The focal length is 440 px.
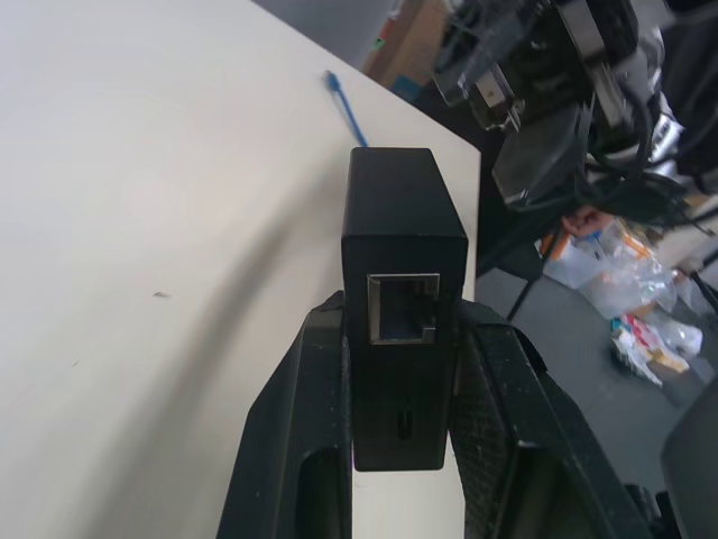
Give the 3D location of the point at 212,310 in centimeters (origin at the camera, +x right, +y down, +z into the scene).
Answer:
(-6.7, 1.8, 20.3)

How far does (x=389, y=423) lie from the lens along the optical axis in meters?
0.086

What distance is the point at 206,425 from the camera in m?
0.167

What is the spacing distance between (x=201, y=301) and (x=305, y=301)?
5.6 centimetres

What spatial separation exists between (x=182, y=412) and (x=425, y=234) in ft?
0.443

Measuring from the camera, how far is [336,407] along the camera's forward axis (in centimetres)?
6.2

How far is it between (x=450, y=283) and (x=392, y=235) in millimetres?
13

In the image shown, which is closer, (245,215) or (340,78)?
(245,215)

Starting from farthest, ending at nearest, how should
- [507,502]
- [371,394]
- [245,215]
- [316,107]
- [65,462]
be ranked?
[316,107], [245,215], [65,462], [371,394], [507,502]

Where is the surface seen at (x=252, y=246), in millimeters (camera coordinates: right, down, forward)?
(-59, -14, 247)

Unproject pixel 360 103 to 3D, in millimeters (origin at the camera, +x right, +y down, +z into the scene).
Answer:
(2, -188, 495)

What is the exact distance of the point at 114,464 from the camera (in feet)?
0.470

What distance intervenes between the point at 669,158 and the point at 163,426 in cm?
36.0

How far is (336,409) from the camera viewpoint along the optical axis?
6.2 centimetres

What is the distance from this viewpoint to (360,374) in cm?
8.1

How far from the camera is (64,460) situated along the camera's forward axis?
0.137 metres

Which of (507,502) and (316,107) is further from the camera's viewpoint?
(316,107)

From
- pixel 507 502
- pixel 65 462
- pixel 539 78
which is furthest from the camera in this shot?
pixel 539 78

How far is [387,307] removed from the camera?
0.249 ft

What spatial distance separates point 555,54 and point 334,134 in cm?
26.0

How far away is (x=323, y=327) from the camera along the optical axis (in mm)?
79

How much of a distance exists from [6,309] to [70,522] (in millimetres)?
80

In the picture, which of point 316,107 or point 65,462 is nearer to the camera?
point 65,462
